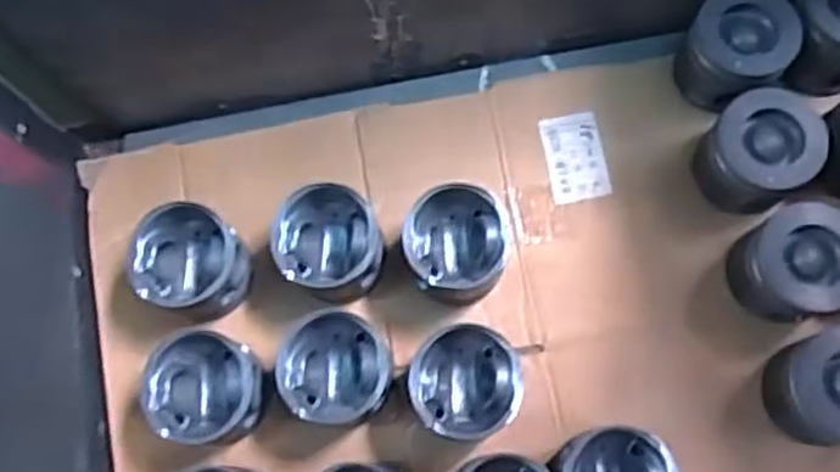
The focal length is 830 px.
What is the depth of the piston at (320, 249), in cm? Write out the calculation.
Edge pixels: (328, 182), (329, 300)
Physical size ≈ 9.9 cm
Size in pixels = √((329 − 328)² + (300 − 182)²) = 118 px
Depth = focal length × physical size ÷ size in pixels = 830 × 9.9 ÷ 118 = 69.6 cm
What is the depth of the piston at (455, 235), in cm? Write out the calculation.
Edge pixels: (456, 182), (456, 303)
Physical size ≈ 10.0 cm
Size in pixels = 303 − 182 = 121 px
Depth = focal length × physical size ÷ size in pixels = 830 × 10.0 ÷ 121 = 68.6 cm
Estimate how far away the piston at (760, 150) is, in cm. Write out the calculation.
Edge pixels: (693, 156), (828, 155)
Physical size ≈ 11.4 cm
Size in pixels = √((828 − 693)² + (156 − 155)²) = 135 px
Depth = focal length × physical size ÷ size in pixels = 830 × 11.4 ÷ 135 = 70.1 cm
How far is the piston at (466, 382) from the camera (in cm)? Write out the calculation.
Edge pixels: (465, 323), (465, 440)
Physical size ≈ 9.2 cm
Size in pixels = 440 − 323 = 117 px
Depth = focal length × physical size ÷ size in pixels = 830 × 9.2 ÷ 117 = 65.3 cm
